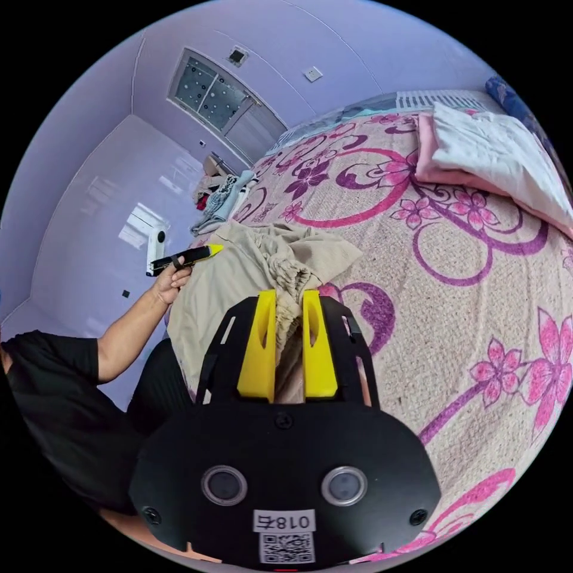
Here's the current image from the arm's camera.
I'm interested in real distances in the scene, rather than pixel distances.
Between the spot at x=410, y=185 and the spot at x=407, y=205, the distance is 4.1 cm.
Along the camera's viewing axis, the spot at x=410, y=185 is 15.9 cm out.
From the lens, the spot at x=370, y=333 is about 13.5 cm away.
